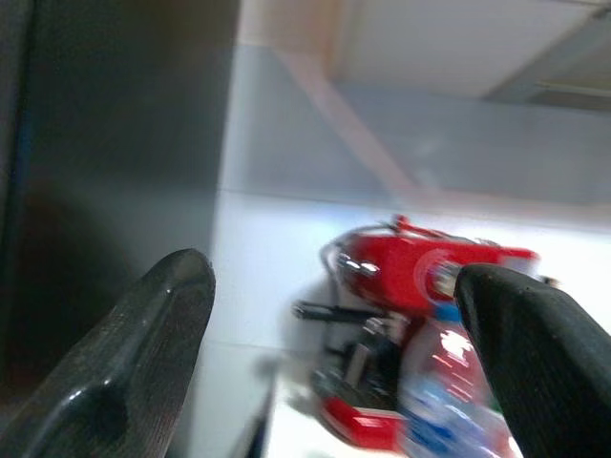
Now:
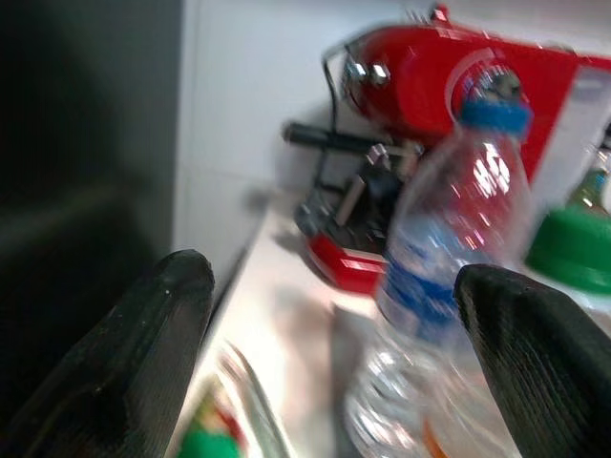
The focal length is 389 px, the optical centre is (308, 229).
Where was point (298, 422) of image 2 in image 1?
out of view
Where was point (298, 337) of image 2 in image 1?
out of view
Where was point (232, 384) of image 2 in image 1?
out of view
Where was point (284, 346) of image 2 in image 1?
out of view
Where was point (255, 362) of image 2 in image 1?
out of view
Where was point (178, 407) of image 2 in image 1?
on the gripper
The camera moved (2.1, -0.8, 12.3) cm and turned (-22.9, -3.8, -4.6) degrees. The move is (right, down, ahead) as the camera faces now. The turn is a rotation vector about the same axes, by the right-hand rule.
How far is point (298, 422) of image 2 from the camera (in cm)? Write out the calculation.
Match in image 1: out of view, so can't triangulate
Estimated depth ~ 25.7 cm
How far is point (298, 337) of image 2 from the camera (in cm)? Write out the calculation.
Match in image 1: out of view, so can't triangulate
Estimated depth ~ 34.2 cm
